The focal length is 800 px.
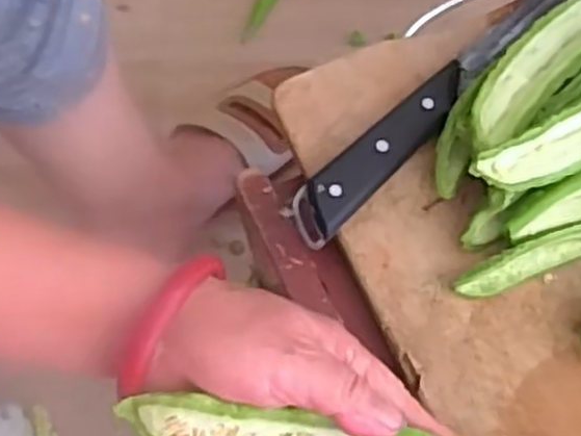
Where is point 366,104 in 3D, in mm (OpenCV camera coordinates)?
(48, -71, 500)

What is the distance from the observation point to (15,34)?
437mm

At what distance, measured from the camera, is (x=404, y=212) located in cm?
47.1

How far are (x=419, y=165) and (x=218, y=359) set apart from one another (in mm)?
217

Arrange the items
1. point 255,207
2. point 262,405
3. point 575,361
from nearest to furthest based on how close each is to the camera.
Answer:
1. point 262,405
2. point 575,361
3. point 255,207

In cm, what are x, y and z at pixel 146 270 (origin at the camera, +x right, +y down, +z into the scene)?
(-6.0, 2.2, 33.8)

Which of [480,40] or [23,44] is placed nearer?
[23,44]

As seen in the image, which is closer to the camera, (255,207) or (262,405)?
(262,405)

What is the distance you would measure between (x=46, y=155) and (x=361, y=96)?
214 mm

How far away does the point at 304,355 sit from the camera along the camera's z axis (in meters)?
0.321

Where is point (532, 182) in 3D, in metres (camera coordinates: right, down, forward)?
(0.130, -0.019, 0.422)

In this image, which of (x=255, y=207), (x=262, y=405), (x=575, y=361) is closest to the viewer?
(x=262, y=405)

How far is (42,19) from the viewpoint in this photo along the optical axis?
43.5 cm

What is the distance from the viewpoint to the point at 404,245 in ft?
1.522

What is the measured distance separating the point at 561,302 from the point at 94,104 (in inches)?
13.59

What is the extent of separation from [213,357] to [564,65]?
0.926 ft

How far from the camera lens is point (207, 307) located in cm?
32.6

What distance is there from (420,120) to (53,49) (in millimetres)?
213

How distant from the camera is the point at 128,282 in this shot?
0.337 m

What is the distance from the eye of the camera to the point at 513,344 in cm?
43.9

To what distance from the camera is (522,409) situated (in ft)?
1.393

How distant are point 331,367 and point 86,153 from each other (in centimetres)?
31.3

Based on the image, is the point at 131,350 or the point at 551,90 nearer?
the point at 131,350
